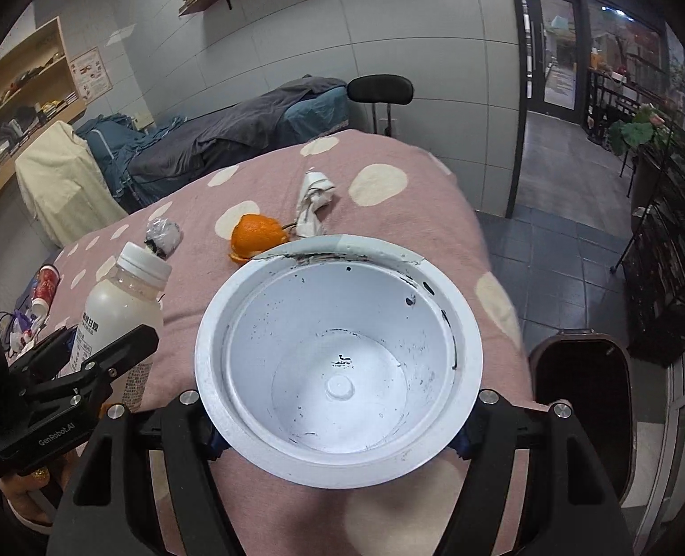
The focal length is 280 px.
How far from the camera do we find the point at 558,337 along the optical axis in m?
0.311

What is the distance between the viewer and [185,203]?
0.467 meters

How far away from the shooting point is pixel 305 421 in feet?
0.324

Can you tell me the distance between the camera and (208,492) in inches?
1.60

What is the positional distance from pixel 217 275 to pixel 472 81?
118.3 centimetres

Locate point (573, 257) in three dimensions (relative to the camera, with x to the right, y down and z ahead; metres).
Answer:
(1.118, -0.094, 0.981)

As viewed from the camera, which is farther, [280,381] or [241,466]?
[241,466]

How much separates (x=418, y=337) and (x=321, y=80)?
1195 mm

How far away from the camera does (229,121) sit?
0.801 m

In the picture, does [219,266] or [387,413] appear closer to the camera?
[387,413]

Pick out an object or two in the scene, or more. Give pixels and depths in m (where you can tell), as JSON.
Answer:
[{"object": "dark open trash bin", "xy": [581, 409]}, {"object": "crumpled white napkin", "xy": [312, 202], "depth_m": 0.304}]

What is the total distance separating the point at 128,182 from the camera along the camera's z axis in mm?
1425

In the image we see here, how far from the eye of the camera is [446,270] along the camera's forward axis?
0.213 meters

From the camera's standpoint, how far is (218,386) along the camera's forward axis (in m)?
0.073

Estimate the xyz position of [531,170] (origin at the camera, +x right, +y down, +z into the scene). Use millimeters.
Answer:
(1545, -874, 1726)

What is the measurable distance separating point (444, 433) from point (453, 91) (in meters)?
1.275

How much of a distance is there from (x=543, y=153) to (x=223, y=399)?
293.8cm

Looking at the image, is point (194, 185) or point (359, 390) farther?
point (194, 185)
